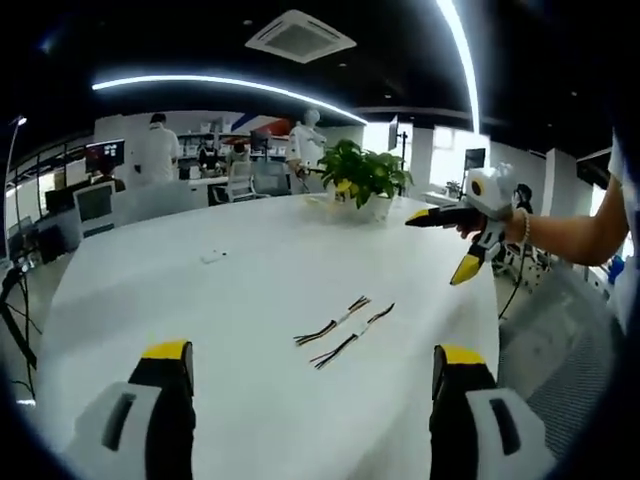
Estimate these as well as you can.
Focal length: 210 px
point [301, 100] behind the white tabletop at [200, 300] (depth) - 150.5 inches
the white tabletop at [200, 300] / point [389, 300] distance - 13.0 inches
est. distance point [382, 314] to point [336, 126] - 241.8 inches
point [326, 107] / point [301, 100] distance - 24.5 inches
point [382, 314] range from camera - 12.6 inches
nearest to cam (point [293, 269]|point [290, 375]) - point [290, 375]
